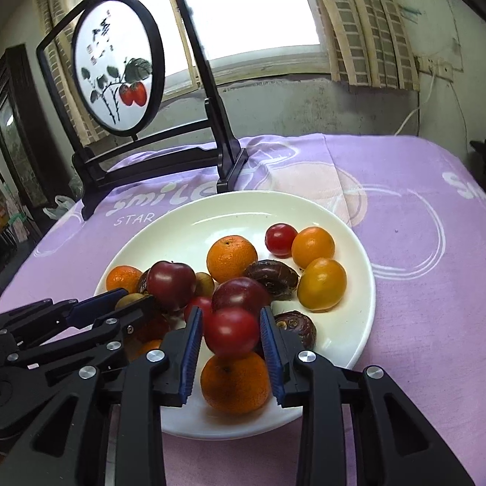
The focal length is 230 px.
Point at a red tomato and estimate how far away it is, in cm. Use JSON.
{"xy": [230, 335], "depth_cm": 11.6}
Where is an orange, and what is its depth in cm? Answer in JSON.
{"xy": [234, 385], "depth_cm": 11.6}
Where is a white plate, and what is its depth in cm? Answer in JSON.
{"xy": [185, 233], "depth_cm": 27.5}
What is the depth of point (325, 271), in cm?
15.4
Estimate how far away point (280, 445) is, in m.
0.11
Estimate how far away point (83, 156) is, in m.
0.41
